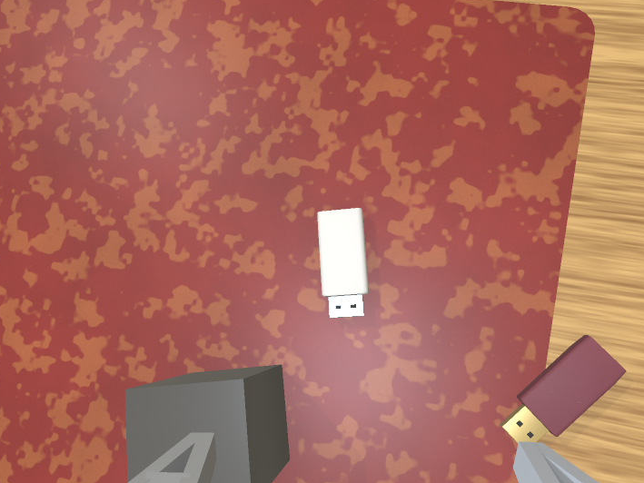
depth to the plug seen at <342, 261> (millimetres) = 199
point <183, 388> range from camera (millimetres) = 157
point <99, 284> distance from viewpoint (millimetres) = 225
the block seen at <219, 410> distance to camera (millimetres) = 154
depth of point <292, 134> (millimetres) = 222
